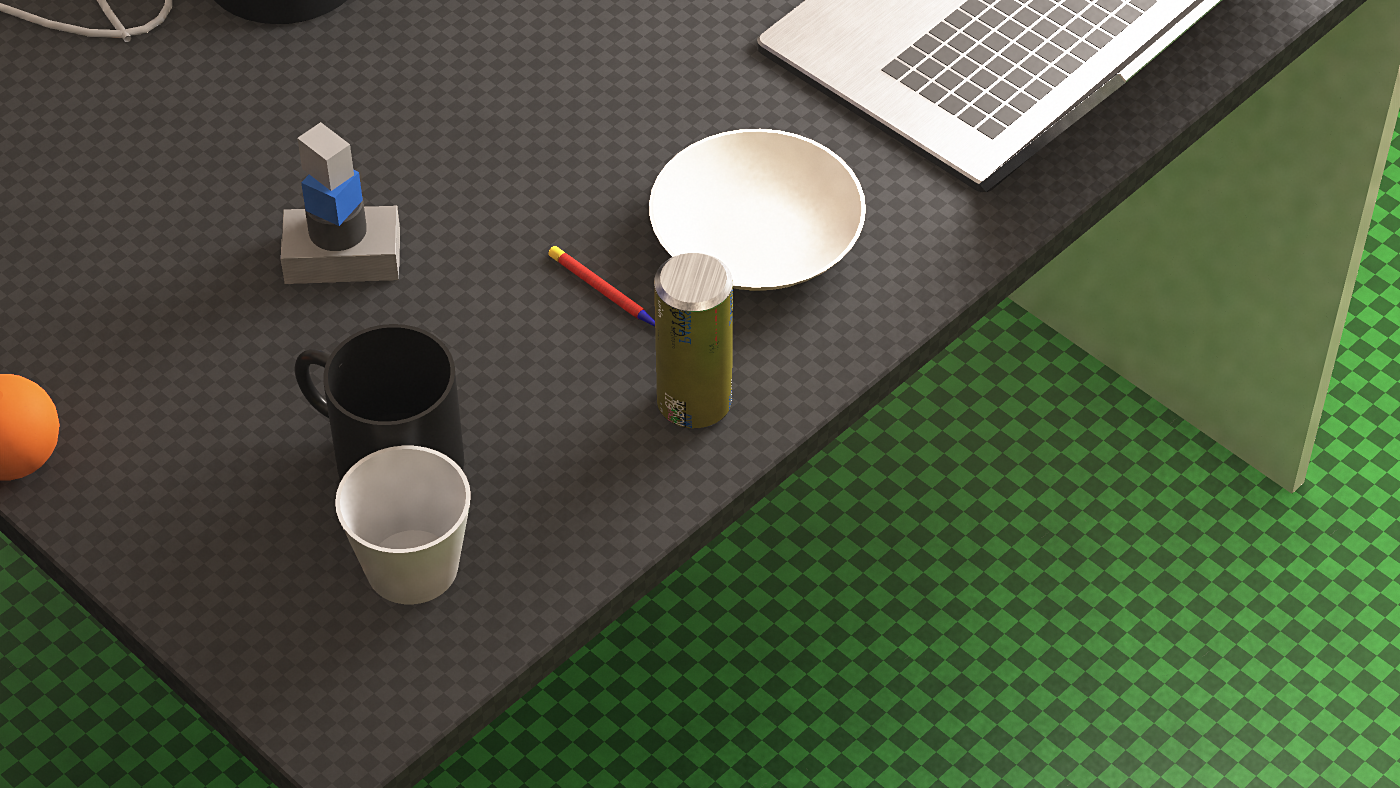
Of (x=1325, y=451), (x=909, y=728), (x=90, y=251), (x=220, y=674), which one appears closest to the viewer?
(x=220, y=674)

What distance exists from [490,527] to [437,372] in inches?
4.43

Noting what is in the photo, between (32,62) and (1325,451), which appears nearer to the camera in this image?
(32,62)

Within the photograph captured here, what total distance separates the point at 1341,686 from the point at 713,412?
3.292 feet

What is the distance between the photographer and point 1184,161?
2777 millimetres

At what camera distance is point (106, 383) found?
2.10 metres

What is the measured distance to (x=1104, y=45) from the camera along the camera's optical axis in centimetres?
229.2

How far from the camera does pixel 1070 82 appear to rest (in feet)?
7.44

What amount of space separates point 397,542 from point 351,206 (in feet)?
0.87

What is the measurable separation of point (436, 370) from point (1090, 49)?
609mm

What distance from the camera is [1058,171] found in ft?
7.30

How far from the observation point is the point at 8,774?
2.75 metres

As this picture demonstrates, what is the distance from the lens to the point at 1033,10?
2.32 m

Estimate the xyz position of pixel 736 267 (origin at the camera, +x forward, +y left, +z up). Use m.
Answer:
(2.158, -0.027, 0.093)

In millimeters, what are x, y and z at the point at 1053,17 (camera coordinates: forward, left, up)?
(2312, -278, 296)

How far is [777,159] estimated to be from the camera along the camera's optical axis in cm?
220.7

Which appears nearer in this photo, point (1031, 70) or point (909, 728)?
point (1031, 70)
